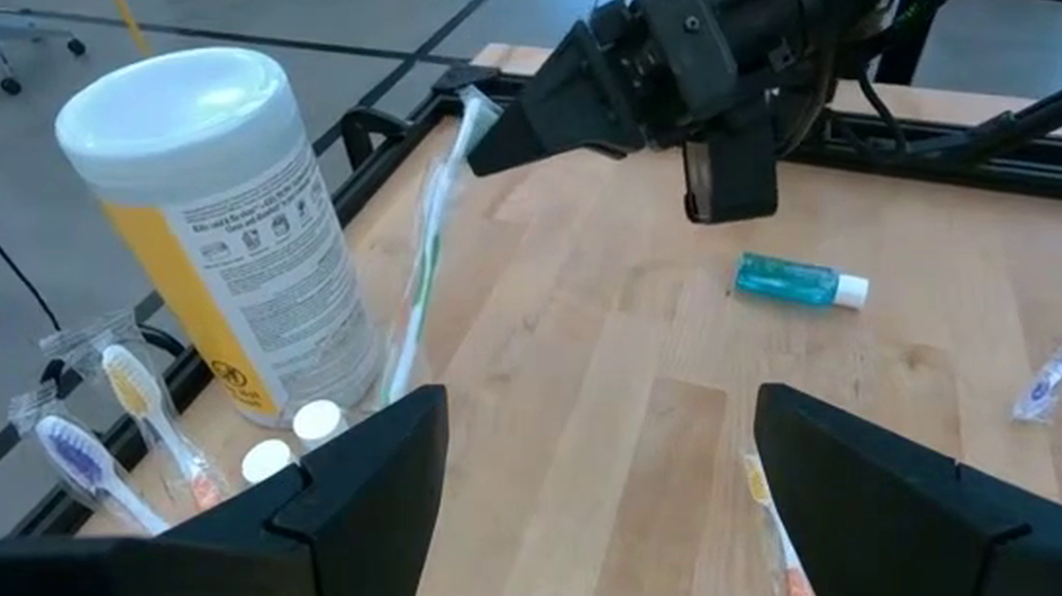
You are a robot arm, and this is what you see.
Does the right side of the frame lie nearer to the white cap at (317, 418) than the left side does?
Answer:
No.
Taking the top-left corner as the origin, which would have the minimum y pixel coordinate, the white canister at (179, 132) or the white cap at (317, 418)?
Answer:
The white canister.
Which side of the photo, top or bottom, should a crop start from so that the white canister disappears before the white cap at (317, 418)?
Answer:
Top.
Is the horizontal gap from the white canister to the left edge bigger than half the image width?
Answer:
No.
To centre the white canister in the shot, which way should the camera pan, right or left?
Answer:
Left.
